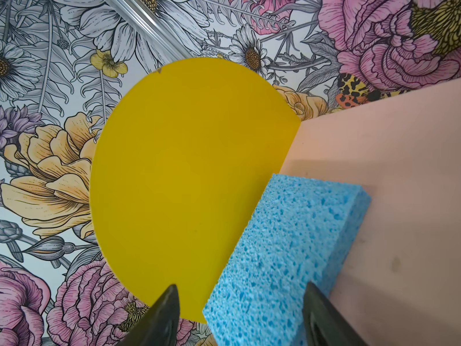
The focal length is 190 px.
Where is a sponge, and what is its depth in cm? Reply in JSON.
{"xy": [299, 234], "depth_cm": 12.1}
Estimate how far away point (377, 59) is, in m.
0.341
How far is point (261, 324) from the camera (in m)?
0.110
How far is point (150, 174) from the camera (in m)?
0.130
